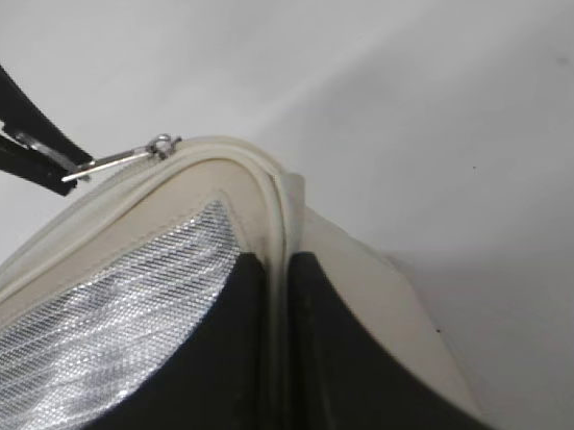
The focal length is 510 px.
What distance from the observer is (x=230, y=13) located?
0.337m

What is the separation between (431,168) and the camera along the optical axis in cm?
24.5

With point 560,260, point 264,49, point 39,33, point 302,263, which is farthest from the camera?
point 39,33

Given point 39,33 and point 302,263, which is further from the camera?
point 39,33

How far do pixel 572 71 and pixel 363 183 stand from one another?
4.17 inches

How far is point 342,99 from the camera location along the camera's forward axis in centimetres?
27.8

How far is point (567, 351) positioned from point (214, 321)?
0.166 metres

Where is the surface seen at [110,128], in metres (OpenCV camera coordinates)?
(-0.123, -0.061, 0.356)

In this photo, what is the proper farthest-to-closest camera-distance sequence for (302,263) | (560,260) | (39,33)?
(39,33) → (560,260) → (302,263)

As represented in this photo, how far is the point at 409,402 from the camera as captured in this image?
6.6cm

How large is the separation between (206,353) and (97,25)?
15.31 inches

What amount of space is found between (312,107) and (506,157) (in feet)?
0.350

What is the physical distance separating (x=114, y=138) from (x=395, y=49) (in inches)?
7.78

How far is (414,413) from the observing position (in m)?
0.064

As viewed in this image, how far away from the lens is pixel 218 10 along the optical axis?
0.342 m

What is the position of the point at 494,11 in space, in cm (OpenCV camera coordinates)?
(10.3, -10.2, 25.3)

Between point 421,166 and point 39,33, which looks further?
point 39,33

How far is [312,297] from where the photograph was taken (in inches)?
3.78

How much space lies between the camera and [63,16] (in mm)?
426

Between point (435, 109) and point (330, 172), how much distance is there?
6.1 centimetres

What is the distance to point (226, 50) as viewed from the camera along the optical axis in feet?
1.076

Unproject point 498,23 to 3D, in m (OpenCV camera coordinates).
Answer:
(0.104, -0.095, 0.250)

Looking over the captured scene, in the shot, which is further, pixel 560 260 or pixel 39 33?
pixel 39 33
